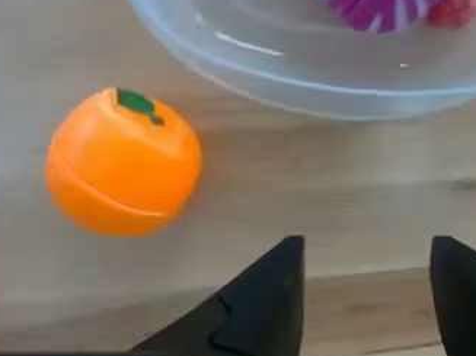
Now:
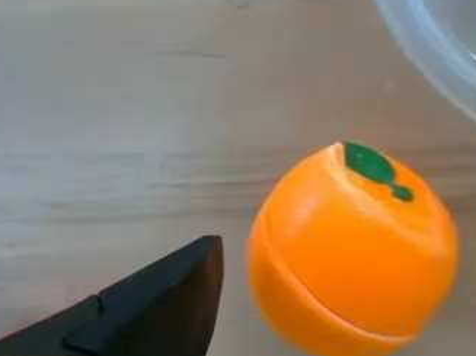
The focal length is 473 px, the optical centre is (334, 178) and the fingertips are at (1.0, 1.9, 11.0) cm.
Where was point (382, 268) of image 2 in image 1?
[138, 166]
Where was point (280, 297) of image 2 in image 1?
[69, 192]
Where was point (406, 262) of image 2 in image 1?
[156, 162]
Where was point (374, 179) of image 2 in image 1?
[138, 111]
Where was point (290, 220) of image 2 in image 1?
[74, 139]
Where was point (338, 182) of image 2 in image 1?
[106, 112]
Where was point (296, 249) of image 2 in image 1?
[77, 157]
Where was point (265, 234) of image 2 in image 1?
[56, 149]
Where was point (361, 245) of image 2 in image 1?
[123, 151]
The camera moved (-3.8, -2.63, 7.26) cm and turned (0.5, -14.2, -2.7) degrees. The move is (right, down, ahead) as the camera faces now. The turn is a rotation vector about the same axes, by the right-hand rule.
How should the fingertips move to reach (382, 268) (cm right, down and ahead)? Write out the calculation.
Match in image 1: (138, 166)
Lens distortion: small
Corrected for the turn = (138, 166) rotated by (-0.5, 14.2, 2.7) degrees = (266, 165)
Shift in x = 266 - 382 = -116 px
Pixels from centre = 266 - 334 = -68 px
Depth = (focal length * move right - pixels from centre * move ahead) / shift = (473 * (-3.8) - (-68) * 7.26) / (-116) = (-1797.4 - (-493.68)) / (-116) = -1303.72 / (-116) = 11.2 cm
Right of the camera = (x - centre x) * depth / focal length = (382 - 334) * 11.2 / 473 = 1.1 cm
Down from the camera = (y - centre y) * depth / focal length = (268 - 178) * 11.2 / 473 = 2.1 cm
From the fingertips = (right, down, depth) - fingertips = (1.1, 2.1, 11.2) - (1.0, 1.9, 11.0) = (0.1, 0.2, 0.2) cm
Between the fingers? yes
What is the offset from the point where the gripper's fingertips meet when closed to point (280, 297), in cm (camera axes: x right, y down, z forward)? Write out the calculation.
Match in image 1: (69, 192)
Lens distortion: small
Corrected for the turn = (69, 192) rotated by (-0.5, 14.2, 2.7) degrees = (206, 186)
Shift in y = 186 - 297 = -111 px
Pixels from centre = 186 - 178 = 8 px
Depth = (focal length * move down - pixels from centre * move ahead) / shift = (473 * (-2.63) - 8 * 7.26) / (-111) = (-1243.99 - 58.08) / (-111) = -1302.07 / (-111) = 11.7 cm
Right of the camera = (x - centre x) * depth / focal length = (280 - 334) * 11.7 / 473 = -1.3 cm
Down from the camera = (y - centre y) * depth / focal length = (297 - 178) * 11.7 / 473 = 2.9 cm
From the fingertips = (right, down, depth) - fingertips = (-1.3, 2.9, 11.7) - (1.0, 1.9, 11.0) = (-2.3, 1.0, 0.7) cm
Between the fingers? maybe
